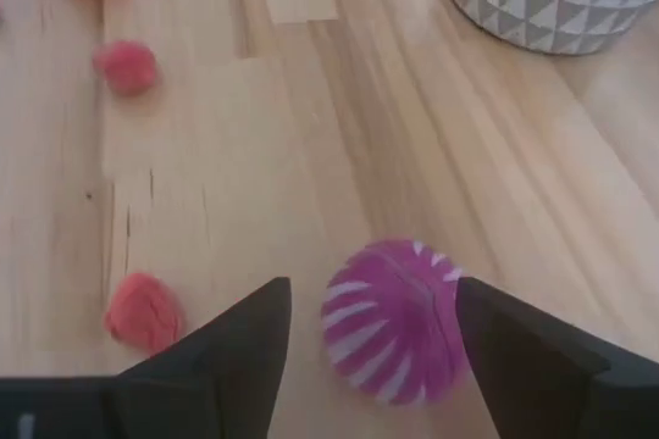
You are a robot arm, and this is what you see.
Operator: Relative to my fingertips, how far to the side is the ball seen at (392, 335) (cm)?
Robot: right: 0.5
Operator: What depth does the camera see the pink berry seen at (123, 60) at (cm)? Just the number.
Robot: 19.2
Operator: Calculate the tool-frame translation, excluding approach, that aligns the gripper with the pink berry seen at (123, 60). In cm, please.
Robot: left: 11.8, up: 6.2
Operator: how far ahead of the gripper tips is the ball seen at (392, 335) along its axis
In cm, please. Just the number.
Robot: 0.8
Operator: For the gripper to line up with the ball seen at (392, 335), what vertical move in the end effector's frame is needed (cm)?
Robot: down: 2.2
